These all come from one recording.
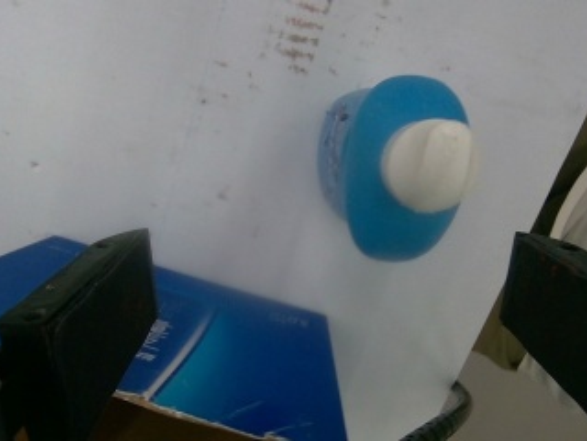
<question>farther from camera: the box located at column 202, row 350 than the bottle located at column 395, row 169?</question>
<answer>Yep.</answer>
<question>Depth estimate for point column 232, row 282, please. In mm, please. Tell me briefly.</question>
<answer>Estimated at 344 mm.</answer>
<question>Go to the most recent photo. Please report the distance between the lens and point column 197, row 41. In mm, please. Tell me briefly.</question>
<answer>304 mm, roughly.</answer>
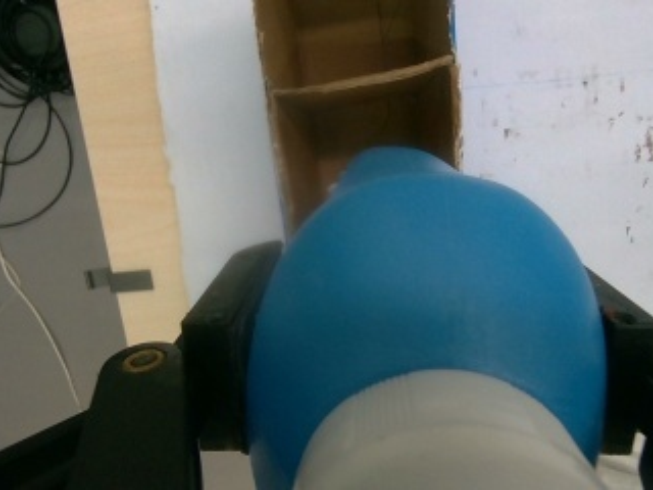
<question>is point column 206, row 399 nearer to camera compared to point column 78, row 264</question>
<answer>Yep.</answer>
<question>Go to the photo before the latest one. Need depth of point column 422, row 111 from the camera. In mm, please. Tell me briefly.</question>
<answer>I'd estimate 154 mm.</answer>
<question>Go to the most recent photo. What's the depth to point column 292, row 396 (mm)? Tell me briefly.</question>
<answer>Somewhere near 70 mm.</answer>
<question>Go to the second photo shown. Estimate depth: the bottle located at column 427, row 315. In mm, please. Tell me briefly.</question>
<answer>The depth is 65 mm.</answer>
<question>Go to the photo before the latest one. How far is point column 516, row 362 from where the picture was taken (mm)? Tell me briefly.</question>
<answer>Close to 477 mm.</answer>
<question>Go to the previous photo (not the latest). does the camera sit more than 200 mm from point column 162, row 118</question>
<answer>Yep.</answer>
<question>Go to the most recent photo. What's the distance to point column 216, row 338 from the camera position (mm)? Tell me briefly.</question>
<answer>That's 76 mm.</answer>
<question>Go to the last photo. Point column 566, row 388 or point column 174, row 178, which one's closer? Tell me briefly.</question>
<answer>Point column 566, row 388 is nearer the lens.</answer>
